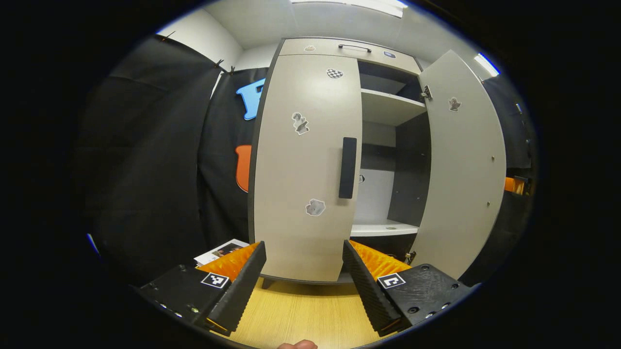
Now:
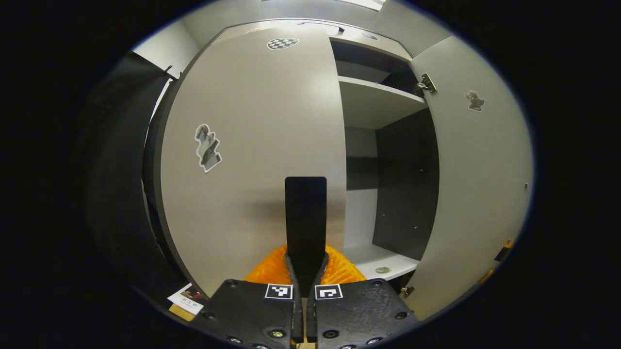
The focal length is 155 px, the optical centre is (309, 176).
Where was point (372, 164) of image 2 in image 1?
[391, 151]
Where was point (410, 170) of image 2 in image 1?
[415, 156]
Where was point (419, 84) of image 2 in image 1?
[422, 93]
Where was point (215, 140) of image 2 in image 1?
[303, 124]
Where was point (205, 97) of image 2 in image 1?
[294, 100]
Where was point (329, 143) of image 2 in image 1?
[358, 130]
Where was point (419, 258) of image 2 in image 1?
[418, 224]
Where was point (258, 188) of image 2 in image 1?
[324, 148]
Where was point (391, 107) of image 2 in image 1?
[402, 111]
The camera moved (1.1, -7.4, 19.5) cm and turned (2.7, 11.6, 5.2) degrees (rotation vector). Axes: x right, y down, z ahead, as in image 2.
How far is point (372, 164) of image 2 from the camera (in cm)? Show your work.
In image 1: (391, 151)
Lens distortion: too large to triangulate
Estimated depth ~ 48.0 cm
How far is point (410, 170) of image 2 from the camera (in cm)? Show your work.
In image 1: (415, 156)
Lens distortion: too large to triangulate
Estimated depth ~ 34.8 cm
